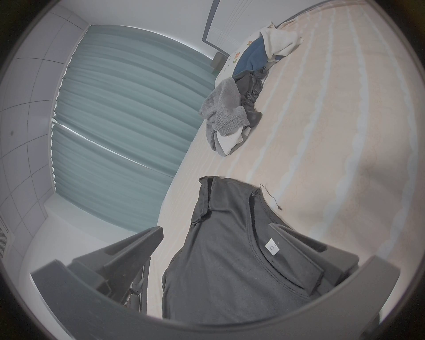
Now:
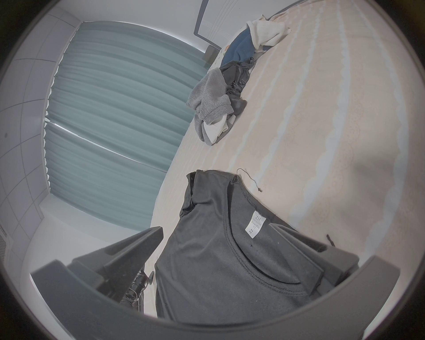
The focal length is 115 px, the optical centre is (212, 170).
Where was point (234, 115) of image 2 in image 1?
[249, 127]
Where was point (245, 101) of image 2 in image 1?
[260, 113]
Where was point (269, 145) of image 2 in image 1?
[288, 163]
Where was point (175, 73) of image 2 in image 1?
[183, 79]
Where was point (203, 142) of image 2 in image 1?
[214, 152]
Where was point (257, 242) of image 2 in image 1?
[277, 258]
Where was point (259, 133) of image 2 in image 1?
[278, 149]
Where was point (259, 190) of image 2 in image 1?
[280, 208]
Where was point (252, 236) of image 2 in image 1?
[273, 253]
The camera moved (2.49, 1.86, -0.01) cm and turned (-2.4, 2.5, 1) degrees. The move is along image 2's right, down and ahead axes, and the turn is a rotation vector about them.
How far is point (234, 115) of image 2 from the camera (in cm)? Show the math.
Match in image 1: (249, 127)
Lens distortion: small
Corrected for the turn = (249, 127) rotated by (2.4, -2.5, -1) degrees = (243, 121)
Shift in x = 243 − 234 = 9 px, too small to triangulate
Estimated depth ≈ 28.1 cm
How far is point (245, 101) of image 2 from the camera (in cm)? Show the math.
Match in image 1: (260, 113)
Lens distortion: too large to triangulate
Estimated depth ≈ 26.5 cm
